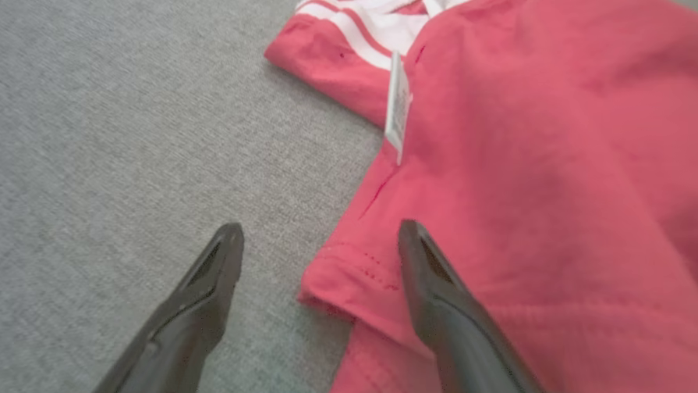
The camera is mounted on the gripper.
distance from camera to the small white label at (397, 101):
14 cm
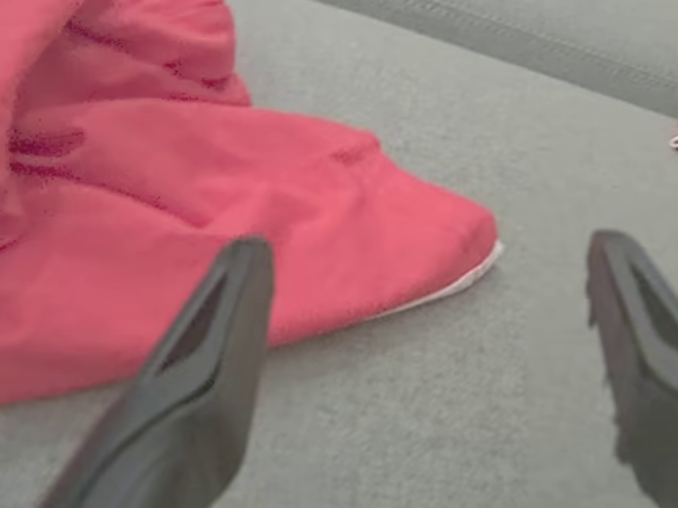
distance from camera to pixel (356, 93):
34 cm
